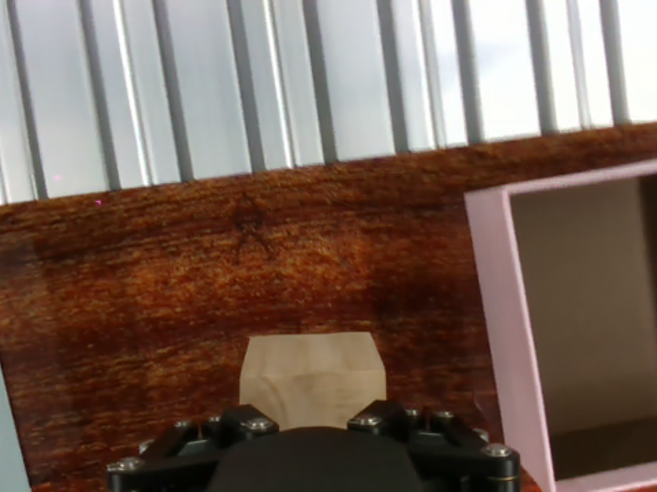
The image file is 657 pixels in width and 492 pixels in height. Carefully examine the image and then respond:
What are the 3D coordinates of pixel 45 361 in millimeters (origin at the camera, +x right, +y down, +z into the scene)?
(-157, 64, 342)

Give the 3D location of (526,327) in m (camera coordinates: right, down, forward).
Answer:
(0.088, 0.036, 0.276)

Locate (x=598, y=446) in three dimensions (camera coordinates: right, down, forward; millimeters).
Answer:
(144, 107, 332)

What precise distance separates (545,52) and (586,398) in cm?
19.3

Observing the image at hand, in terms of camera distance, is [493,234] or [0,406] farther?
[0,406]

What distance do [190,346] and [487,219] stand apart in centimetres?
17.5

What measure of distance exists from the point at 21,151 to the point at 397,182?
0.21 metres

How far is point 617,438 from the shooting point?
337 millimetres

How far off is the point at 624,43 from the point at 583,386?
7.51 inches

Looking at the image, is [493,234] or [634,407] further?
[634,407]

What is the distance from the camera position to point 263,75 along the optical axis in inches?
13.37

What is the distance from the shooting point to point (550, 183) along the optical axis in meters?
0.28

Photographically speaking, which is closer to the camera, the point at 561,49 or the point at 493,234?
the point at 493,234

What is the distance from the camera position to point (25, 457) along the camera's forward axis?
1.128ft

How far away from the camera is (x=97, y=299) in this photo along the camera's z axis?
341 millimetres

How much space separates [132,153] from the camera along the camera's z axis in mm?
339

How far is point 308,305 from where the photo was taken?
0.34 meters

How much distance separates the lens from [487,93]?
0.34 meters

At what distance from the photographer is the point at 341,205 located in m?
0.34

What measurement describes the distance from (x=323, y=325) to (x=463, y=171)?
11.6 centimetres
